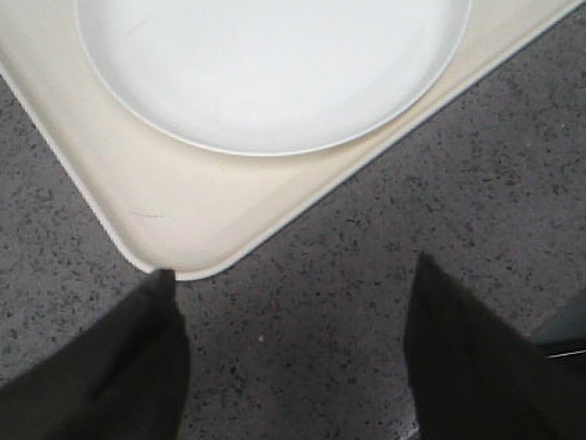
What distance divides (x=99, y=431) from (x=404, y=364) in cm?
19.1

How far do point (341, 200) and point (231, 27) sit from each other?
0.101 m

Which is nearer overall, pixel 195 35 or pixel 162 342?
pixel 162 342

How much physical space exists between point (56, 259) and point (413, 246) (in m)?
0.152

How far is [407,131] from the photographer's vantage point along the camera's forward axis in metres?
0.283

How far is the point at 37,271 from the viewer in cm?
28.0

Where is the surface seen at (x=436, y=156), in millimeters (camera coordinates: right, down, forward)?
(63, -28, 285)

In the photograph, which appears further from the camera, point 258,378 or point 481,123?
point 481,123

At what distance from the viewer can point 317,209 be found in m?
0.281

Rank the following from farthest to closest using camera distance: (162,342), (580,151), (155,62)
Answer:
1. (155,62)
2. (580,151)
3. (162,342)

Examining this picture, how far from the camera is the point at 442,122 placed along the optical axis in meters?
0.289

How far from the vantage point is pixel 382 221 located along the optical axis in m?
0.277

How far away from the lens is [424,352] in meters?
0.116

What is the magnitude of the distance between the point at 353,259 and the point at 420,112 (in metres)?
0.072

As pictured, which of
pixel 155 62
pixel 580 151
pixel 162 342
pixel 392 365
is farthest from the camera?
pixel 155 62

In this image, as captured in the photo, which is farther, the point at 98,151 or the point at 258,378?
the point at 98,151

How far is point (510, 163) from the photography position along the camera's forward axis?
0.281 meters

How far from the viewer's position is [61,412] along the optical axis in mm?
75

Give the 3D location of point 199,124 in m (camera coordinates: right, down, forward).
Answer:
(-0.042, -0.043, 0.290)

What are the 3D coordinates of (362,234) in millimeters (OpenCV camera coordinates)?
(30, 6, 276)

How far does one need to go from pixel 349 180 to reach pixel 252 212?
4.5cm

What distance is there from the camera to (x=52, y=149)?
296 mm

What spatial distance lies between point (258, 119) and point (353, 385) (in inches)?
4.75
